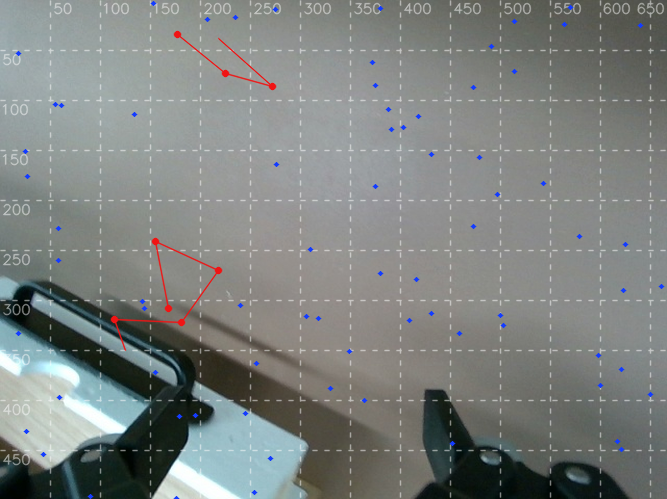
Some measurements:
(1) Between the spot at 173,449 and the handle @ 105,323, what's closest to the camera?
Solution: spot at 173,449
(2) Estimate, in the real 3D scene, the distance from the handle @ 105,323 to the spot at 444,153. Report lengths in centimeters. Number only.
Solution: 30.4
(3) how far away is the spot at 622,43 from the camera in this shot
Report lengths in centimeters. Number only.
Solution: 31.7
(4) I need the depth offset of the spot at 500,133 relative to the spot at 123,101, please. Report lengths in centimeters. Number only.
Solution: -10.9
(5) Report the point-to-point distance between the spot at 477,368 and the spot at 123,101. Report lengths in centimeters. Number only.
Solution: 46.8
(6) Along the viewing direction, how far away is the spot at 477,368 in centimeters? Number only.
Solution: 35.3
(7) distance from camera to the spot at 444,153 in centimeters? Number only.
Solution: 35.7
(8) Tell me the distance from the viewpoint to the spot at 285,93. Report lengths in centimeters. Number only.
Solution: 39.8
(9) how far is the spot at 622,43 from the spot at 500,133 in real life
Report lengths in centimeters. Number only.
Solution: 11.2
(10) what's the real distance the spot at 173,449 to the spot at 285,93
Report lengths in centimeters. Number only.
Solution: 34.4
